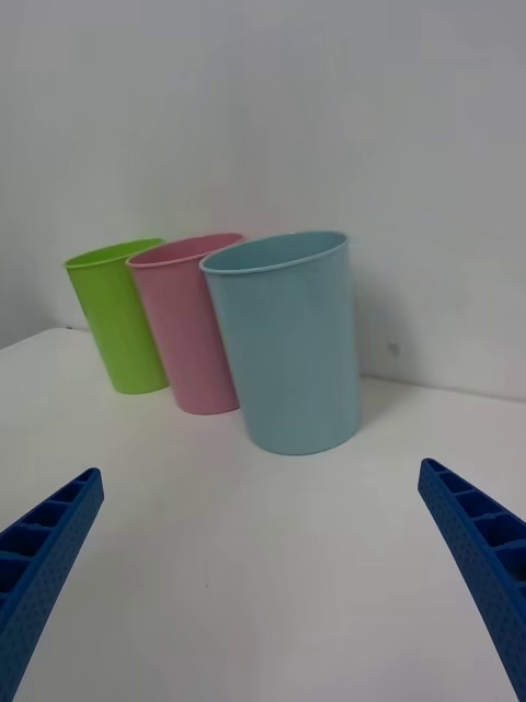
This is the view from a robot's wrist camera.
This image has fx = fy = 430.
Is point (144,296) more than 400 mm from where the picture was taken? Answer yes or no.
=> yes
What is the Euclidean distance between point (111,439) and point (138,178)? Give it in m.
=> I get 0.430 m.
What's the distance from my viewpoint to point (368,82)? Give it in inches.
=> 18.1 in or so.
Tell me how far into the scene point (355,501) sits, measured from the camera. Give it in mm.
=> Around 415 mm.
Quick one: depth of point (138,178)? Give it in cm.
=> Looks like 71.9 cm.
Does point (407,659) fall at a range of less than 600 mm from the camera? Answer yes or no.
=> yes
